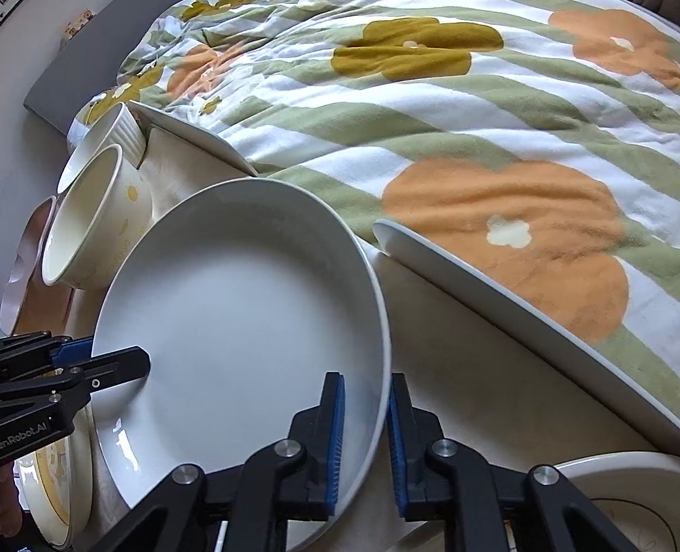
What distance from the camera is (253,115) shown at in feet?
1.88

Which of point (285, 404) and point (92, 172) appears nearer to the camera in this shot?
point (285, 404)

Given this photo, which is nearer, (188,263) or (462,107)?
(188,263)

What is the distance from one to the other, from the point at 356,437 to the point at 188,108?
0.94 metres

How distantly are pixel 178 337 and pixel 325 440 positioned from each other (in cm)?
12.4

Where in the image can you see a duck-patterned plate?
(648, 529)

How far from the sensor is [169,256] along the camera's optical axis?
6.94 inches

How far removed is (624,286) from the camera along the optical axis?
254 millimetres

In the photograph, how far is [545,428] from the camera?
0.324 feet

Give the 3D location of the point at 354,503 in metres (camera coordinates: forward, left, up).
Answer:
(0.116, -0.005, -0.094)

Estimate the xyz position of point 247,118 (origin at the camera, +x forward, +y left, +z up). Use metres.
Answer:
(0.579, 0.181, 0.306)

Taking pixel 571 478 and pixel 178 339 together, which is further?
pixel 178 339

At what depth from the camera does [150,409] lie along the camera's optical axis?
0.15 metres

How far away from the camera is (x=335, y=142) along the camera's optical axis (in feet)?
1.47

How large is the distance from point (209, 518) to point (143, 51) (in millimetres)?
1389

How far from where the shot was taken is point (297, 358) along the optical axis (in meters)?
0.14

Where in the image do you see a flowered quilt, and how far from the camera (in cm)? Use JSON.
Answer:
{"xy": [469, 92], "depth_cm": 38.7}

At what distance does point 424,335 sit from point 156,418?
0.14 metres

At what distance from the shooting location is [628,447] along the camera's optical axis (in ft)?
0.26
